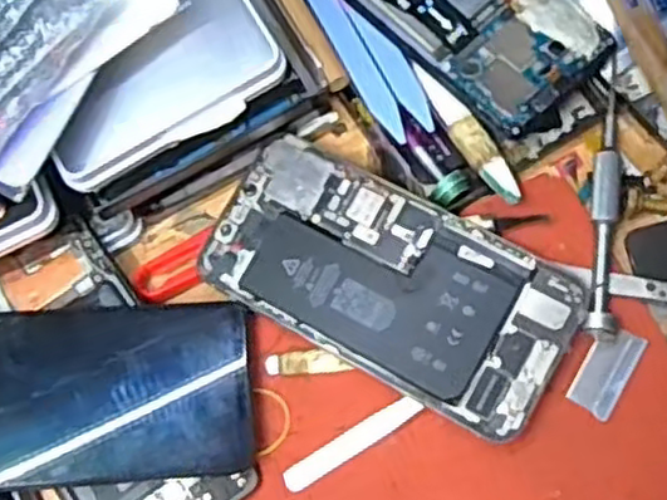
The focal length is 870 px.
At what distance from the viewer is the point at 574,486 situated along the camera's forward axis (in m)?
0.354

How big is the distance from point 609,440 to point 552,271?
0.238 ft

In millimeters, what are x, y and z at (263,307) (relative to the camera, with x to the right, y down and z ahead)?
(-31, 25, 378)

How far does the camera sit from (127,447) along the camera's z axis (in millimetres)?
350

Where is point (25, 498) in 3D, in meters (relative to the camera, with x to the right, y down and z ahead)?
(-0.129, 0.104, 0.365)

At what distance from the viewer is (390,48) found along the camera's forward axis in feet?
1.322

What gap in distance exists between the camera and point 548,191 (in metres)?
0.394

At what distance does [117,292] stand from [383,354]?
0.389ft

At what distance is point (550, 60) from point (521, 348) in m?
0.131

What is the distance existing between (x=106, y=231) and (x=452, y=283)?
15.7 cm

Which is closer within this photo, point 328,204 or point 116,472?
point 116,472

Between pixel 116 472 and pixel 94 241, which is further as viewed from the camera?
pixel 94 241

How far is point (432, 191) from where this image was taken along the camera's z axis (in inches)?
14.99

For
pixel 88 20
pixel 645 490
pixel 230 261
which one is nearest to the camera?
pixel 88 20

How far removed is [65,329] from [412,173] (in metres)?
0.162

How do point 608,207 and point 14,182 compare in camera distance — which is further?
point 608,207

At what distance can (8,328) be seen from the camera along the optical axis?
36.0cm

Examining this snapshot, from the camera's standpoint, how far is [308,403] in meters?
0.373

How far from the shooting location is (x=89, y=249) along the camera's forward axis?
1.264 ft

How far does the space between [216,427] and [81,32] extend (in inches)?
6.39

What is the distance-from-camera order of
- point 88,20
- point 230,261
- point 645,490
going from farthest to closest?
point 230,261, point 645,490, point 88,20

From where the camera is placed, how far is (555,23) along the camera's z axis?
15.44 inches

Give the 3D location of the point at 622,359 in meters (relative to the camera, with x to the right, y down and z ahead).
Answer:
(0.122, 0.046, 0.367)
